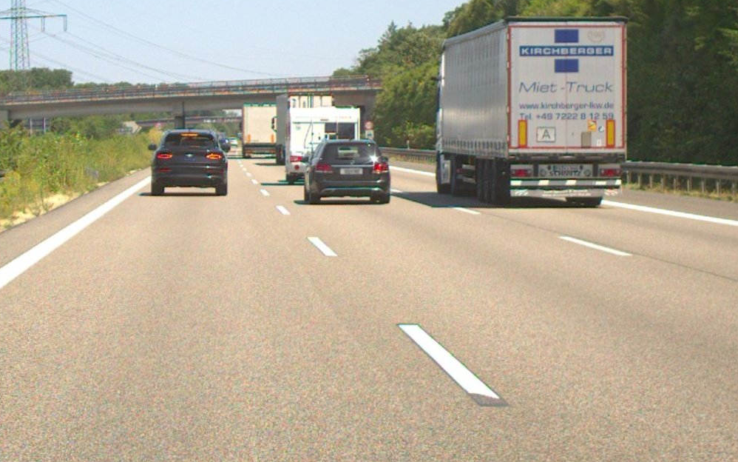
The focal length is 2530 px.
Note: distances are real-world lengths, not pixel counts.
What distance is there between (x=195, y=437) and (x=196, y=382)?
8.81 feet

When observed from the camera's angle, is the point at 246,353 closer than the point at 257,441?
No

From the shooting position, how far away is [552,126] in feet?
174

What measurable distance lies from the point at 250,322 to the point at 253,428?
285 inches

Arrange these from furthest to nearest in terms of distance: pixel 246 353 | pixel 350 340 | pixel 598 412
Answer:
pixel 350 340 → pixel 246 353 → pixel 598 412

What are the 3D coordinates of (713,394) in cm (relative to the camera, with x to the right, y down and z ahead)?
(205, 96, 1523)

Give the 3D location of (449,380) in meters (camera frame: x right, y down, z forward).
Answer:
(0.51, 0.93, 16.05)

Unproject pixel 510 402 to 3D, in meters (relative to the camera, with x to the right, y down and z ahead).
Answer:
(0.82, 0.98, 14.74)

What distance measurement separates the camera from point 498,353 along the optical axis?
17826 mm

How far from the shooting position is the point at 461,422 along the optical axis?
13.7 m

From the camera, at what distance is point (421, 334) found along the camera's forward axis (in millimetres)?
19480

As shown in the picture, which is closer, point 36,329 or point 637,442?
point 637,442

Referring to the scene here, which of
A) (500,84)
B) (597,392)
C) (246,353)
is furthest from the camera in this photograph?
(500,84)

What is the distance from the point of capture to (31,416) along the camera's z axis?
543 inches

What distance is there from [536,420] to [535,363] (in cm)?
337

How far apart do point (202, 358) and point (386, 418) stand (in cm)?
362

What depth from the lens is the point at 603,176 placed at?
2095 inches

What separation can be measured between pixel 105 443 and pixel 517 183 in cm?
4483

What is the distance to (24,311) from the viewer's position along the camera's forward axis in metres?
21.8

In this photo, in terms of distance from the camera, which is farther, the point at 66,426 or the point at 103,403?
the point at 103,403

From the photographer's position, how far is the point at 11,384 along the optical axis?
50.3 ft

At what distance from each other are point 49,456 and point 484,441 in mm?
2236

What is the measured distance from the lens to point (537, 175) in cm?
5293
